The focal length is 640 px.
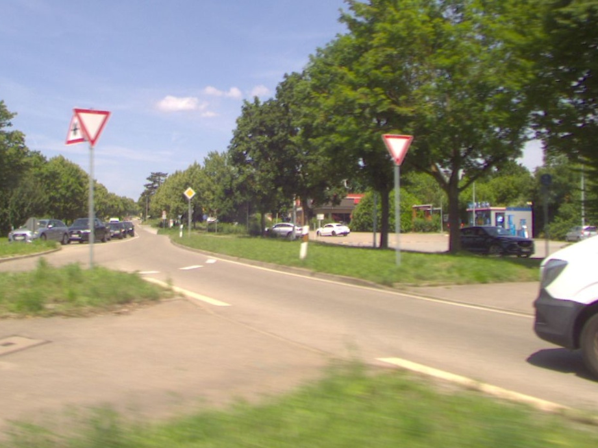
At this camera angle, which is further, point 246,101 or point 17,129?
point 246,101

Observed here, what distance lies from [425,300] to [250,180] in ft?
126

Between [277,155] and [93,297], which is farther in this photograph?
[277,155]

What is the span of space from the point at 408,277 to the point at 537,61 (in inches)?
358

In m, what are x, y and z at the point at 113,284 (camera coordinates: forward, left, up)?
(9.14, 2.73, -0.87)

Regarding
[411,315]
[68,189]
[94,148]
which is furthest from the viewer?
[68,189]

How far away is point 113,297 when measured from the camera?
29.7ft

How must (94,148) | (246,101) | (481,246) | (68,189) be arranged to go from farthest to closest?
(68,189) > (246,101) > (481,246) > (94,148)

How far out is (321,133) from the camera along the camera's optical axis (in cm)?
2862

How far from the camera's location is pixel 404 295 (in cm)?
1373

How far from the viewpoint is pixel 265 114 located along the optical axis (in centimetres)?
4343

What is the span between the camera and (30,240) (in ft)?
85.9

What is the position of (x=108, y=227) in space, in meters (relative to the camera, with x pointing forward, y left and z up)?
(45.33, 13.95, -0.28)

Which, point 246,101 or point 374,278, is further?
point 246,101

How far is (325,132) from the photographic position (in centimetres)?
2881

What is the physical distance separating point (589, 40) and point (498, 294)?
8.03m

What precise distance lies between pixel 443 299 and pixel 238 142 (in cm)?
3971

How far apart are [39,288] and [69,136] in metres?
5.34

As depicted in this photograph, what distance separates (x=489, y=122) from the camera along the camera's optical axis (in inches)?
993

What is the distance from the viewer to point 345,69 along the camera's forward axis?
25.0 metres

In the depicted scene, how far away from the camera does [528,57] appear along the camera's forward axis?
20223 millimetres

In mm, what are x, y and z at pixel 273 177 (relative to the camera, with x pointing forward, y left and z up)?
(43421, 1791, 3019)

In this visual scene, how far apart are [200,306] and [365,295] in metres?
4.67
